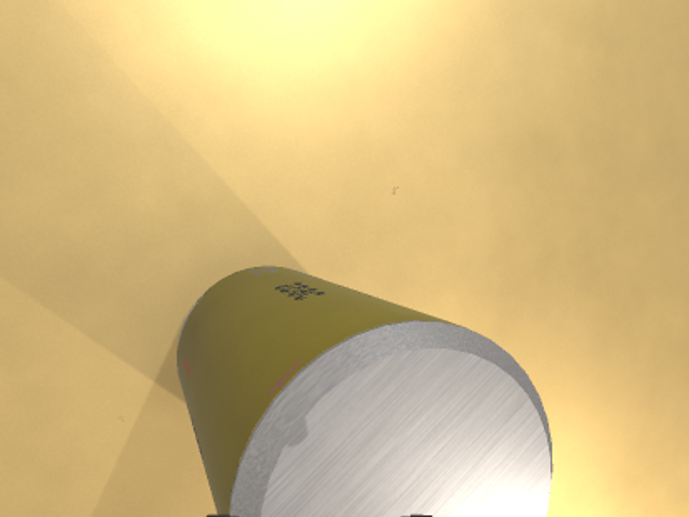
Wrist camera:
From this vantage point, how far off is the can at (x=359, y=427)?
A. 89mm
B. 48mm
A
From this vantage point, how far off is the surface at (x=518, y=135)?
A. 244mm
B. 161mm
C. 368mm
A
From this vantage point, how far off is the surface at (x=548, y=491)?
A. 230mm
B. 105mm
B
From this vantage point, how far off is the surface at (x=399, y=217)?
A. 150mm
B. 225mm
B
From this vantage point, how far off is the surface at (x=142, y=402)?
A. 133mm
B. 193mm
B
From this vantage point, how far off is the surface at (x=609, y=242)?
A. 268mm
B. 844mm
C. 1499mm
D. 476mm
A
